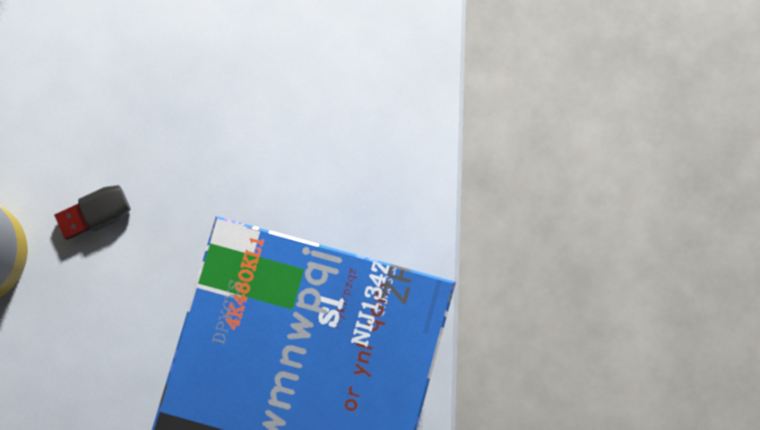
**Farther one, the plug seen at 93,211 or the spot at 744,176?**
spot at 744,176

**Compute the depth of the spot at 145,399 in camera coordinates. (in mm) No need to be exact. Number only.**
494

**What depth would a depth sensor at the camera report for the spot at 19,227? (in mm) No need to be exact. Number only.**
499

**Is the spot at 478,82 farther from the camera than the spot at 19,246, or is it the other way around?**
spot at 478,82

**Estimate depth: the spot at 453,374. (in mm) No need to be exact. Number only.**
496

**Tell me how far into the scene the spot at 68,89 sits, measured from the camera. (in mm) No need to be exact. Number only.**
514

